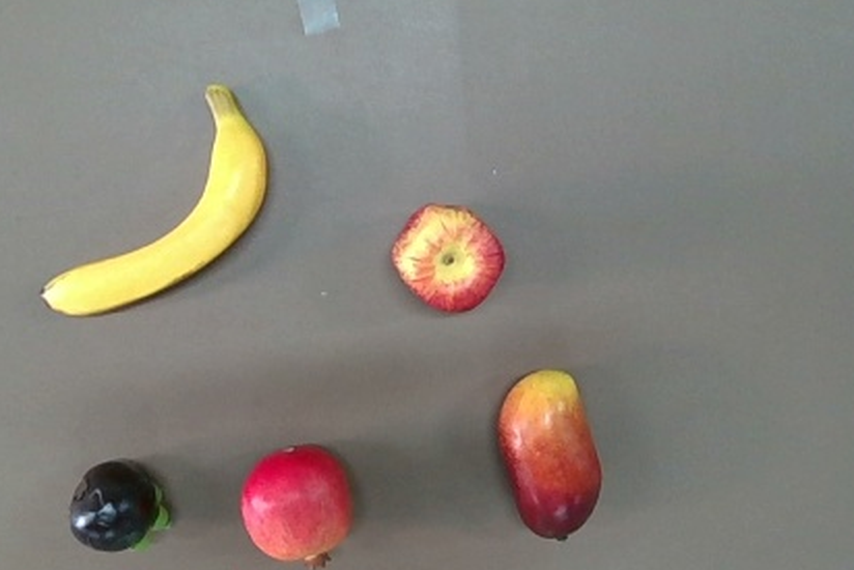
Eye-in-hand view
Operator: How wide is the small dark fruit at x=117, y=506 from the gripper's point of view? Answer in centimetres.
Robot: around 6.0 cm
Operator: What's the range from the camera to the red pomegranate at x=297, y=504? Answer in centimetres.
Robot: around 54.0 cm
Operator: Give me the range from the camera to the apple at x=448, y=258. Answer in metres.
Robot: around 0.506 m
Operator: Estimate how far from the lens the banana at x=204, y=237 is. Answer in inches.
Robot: around 20.9 in
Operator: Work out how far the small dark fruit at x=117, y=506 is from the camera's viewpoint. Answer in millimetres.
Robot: around 552 mm
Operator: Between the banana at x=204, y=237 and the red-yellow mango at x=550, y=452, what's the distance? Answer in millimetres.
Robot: around 274 mm
